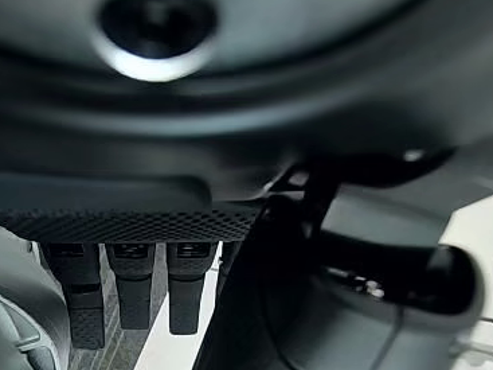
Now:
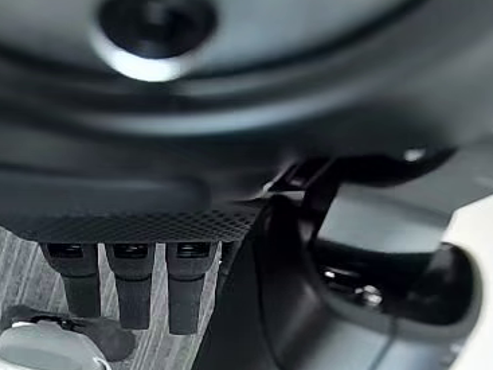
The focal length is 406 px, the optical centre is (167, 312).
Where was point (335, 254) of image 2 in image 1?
on the gripper
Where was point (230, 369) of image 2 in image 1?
on the gripper
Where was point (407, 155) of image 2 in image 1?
on the gripper
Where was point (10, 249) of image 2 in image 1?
out of view
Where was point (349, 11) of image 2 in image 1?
on the gripper
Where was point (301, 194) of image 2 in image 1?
on the gripper
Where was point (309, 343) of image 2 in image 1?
on the gripper
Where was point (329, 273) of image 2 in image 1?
on the gripper
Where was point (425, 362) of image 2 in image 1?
on the gripper
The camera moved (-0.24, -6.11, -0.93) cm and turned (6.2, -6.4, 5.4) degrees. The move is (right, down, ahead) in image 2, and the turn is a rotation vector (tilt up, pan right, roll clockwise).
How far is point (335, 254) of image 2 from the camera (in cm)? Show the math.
Match in image 1: it moves with the camera, so can't triangulate
Depth by eye ≈ 5.7 cm
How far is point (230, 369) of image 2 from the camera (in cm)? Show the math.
Match in image 1: it moves with the camera, so can't triangulate
Depth by eye ≈ 6.2 cm
